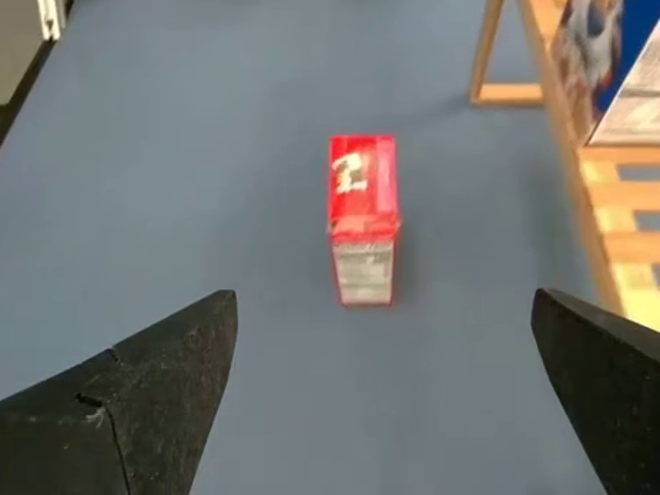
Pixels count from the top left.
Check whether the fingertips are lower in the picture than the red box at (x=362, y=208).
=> yes
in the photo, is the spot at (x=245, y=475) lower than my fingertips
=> yes
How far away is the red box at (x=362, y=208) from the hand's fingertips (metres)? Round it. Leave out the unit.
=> 0.16
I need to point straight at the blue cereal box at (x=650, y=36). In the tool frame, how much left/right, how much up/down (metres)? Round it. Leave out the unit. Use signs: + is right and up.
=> 0.10, 0.06
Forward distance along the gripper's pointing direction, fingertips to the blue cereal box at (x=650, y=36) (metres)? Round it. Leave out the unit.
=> 0.09
